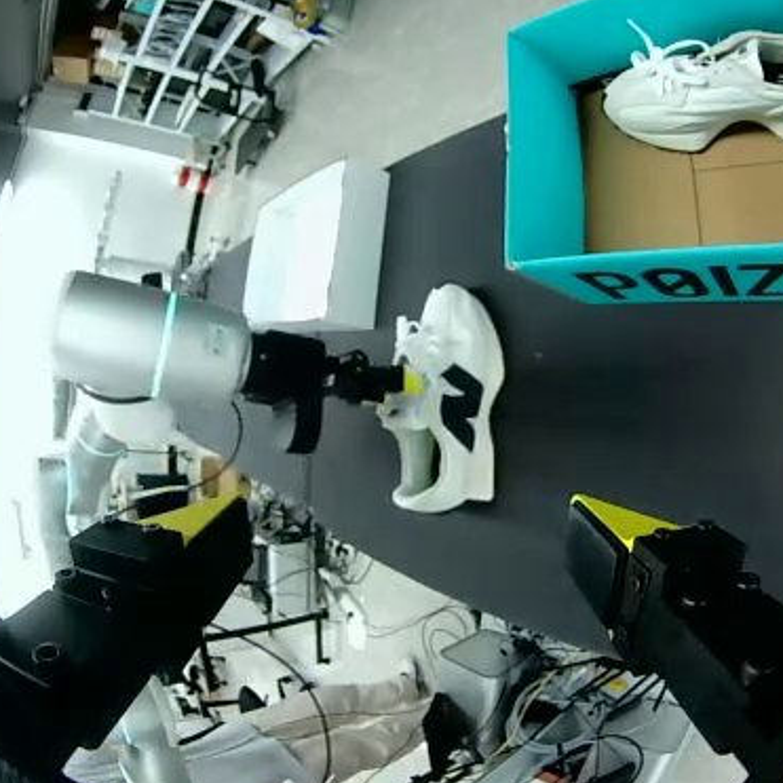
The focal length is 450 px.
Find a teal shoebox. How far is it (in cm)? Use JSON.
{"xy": [710, 271], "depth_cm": 27.9}
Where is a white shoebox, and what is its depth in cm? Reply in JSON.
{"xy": [315, 254], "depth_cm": 92.6}
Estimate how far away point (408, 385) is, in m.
0.510
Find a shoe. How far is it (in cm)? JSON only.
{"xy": [446, 353], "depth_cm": 54.2}
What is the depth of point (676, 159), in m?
0.394
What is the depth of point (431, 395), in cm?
51.5
